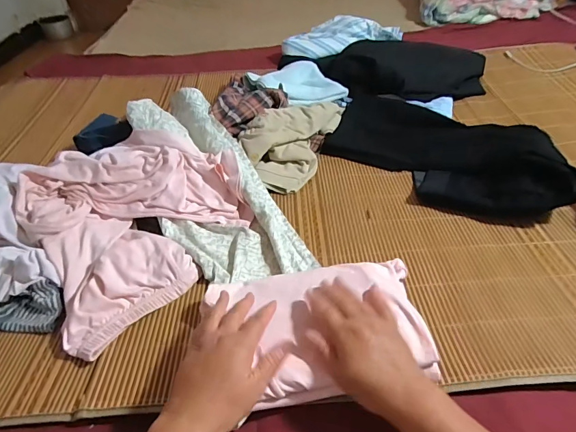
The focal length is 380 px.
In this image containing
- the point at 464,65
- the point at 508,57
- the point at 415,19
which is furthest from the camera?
the point at 415,19

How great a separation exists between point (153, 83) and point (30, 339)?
31.75 inches

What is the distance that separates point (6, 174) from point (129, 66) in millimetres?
675

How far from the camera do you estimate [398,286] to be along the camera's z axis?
1.669 ft

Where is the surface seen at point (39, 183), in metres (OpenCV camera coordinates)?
(-0.422, -0.055, 0.652)

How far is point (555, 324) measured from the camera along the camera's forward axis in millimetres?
492

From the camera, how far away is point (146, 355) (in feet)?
1.596

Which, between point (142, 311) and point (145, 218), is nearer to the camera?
point (142, 311)

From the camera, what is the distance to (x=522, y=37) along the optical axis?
3.949 feet

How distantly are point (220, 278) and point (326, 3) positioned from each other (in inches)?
52.68

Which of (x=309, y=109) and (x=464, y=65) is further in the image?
(x=464, y=65)

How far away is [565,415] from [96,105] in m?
1.139

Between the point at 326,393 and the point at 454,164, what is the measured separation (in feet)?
1.671

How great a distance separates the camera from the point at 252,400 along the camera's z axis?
364 millimetres

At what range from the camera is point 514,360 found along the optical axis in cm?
45.3

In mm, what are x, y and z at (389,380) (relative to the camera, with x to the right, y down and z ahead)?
(99, 160, 374)

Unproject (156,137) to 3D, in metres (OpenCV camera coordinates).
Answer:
(-0.245, -0.146, 0.713)

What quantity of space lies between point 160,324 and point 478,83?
94.9 centimetres

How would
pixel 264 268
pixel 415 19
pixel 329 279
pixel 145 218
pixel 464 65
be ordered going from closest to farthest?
pixel 329 279, pixel 264 268, pixel 145 218, pixel 464 65, pixel 415 19

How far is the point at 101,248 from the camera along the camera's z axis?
1.903 ft

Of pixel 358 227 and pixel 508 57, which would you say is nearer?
pixel 358 227

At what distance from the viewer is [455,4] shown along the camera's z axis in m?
1.290

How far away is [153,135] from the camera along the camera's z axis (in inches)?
28.05
